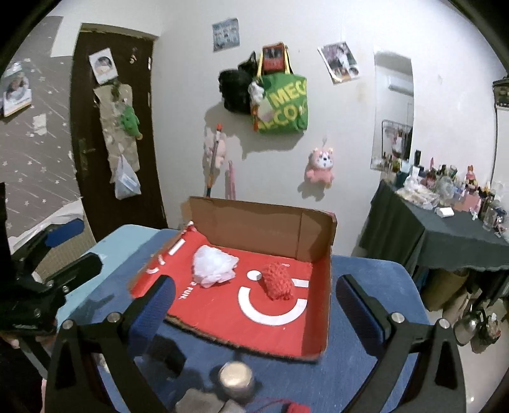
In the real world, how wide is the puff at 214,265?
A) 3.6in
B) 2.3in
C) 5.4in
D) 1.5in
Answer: A
